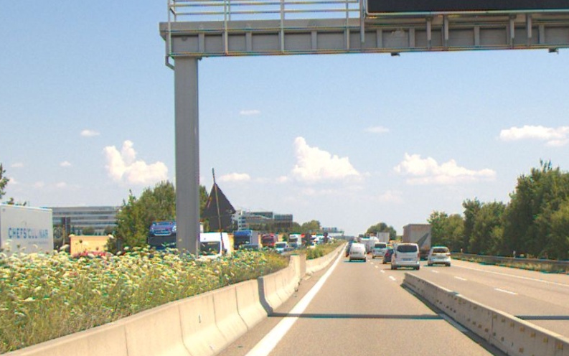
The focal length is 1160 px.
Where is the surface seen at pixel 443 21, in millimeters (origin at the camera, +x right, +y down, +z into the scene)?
(3665, -3422, 26679)

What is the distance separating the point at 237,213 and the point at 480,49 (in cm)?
1411

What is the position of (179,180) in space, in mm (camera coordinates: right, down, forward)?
(-2416, 64, 26989)

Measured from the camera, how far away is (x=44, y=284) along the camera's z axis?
45.6 feet

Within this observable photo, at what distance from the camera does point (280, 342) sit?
1900 cm

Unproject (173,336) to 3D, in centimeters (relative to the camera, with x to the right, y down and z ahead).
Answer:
(-129, 177, 1363)

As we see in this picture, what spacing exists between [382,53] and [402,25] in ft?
2.56

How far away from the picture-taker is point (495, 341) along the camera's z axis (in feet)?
61.4

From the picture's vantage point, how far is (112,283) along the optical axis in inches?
523

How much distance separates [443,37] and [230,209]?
13.6 m

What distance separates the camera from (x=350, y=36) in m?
26.8

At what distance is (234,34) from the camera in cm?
2699

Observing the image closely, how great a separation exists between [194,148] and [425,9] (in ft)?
19.9

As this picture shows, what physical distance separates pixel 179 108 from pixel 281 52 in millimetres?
2659

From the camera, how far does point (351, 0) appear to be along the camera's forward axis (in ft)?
87.9

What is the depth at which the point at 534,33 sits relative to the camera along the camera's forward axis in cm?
2668

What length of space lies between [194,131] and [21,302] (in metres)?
15.1

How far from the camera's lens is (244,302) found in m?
22.4
